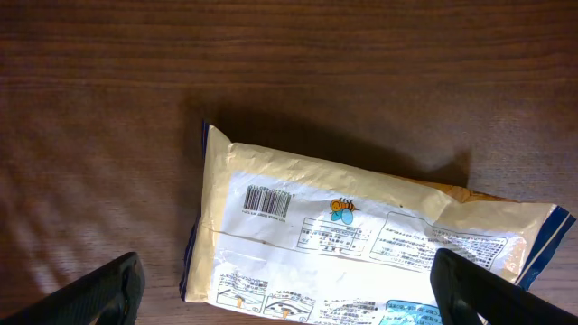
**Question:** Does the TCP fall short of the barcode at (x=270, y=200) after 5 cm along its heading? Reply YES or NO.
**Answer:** YES.

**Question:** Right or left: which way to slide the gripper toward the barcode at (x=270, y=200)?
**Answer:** From what I can see, left.

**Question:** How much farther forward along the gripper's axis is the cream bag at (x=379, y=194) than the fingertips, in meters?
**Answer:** Looks like 0.074 m.

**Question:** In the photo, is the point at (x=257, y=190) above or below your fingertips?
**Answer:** In the photo, the point at (x=257, y=190) is above the fingertips.

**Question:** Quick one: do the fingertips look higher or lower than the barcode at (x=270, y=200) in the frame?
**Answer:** The fingertips are lower in the frame.

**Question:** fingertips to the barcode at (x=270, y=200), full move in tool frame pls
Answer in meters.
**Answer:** Move 0.011 m to the left, 0.020 m down and 0.069 m forward.

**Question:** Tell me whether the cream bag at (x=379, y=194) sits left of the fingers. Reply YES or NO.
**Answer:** NO.

